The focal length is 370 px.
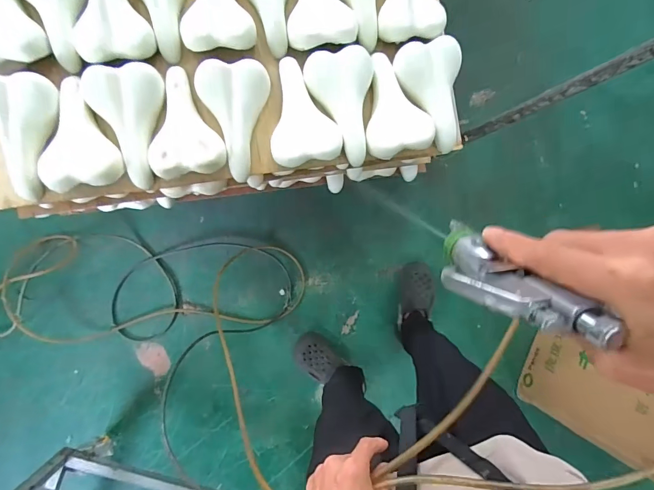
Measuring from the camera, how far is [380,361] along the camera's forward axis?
130.6 cm

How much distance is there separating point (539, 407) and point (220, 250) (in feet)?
3.895

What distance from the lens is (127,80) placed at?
31.80 inches

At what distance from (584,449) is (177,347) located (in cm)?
131.3

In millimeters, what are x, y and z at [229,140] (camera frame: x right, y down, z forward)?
(-222, -238, 837)

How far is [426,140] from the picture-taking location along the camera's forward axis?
87.1 centimetres

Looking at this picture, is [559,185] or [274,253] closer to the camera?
[274,253]

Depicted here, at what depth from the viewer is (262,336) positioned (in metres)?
1.281

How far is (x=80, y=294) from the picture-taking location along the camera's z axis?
1.215 m

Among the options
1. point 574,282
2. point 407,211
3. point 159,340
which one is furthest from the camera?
point 407,211

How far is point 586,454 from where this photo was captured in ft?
3.658

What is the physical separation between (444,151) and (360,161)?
0.224 meters

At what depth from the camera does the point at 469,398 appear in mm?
522

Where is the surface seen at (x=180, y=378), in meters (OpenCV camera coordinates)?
(-0.483, 0.440, 1.225)

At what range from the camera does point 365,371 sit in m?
1.290

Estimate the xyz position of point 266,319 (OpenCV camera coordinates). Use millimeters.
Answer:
(-208, 259, 1279)

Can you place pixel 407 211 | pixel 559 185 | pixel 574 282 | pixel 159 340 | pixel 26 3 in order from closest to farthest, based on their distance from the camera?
pixel 574 282
pixel 26 3
pixel 159 340
pixel 407 211
pixel 559 185

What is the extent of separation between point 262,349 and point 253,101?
82.0cm

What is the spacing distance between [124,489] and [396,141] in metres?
1.396

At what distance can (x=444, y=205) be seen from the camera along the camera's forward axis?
1.388 m

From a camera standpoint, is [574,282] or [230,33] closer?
[574,282]

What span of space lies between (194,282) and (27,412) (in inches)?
26.49

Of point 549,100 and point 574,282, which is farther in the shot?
point 549,100
